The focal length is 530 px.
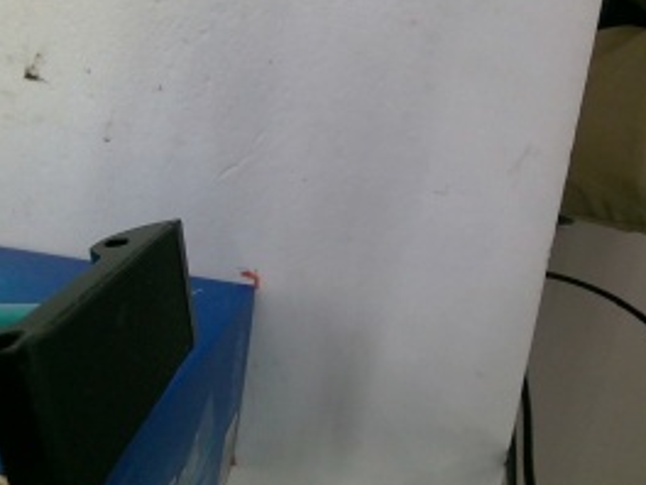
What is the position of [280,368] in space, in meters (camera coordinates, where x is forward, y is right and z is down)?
(0.268, -0.020, 0.062)

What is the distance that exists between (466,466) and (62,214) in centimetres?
23.3

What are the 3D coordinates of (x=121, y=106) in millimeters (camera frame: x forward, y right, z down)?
(256, -91, -62)

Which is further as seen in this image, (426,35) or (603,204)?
(603,204)

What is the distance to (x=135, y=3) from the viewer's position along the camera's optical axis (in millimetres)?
249

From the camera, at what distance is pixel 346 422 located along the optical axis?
0.884 ft

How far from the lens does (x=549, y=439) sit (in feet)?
3.259

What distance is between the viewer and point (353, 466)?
273 mm

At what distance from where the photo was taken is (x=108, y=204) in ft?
0.860

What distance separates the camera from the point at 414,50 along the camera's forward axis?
0.796ft

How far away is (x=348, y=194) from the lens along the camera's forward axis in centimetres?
25.4

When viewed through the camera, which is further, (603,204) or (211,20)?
(603,204)

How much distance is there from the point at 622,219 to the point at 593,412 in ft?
2.451

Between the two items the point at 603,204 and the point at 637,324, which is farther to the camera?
the point at 637,324

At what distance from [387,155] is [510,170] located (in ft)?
0.196

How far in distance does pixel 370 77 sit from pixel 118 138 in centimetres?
12.0

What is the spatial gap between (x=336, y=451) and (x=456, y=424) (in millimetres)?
62

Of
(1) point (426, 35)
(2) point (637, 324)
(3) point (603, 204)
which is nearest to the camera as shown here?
(1) point (426, 35)

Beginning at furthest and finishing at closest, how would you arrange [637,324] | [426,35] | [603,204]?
[637,324] → [603,204] → [426,35]

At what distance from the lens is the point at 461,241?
0.253m

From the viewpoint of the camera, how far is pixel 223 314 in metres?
0.220

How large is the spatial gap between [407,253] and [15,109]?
191mm

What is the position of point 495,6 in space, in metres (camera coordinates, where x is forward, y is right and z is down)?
(0.237, 0.081, -0.111)
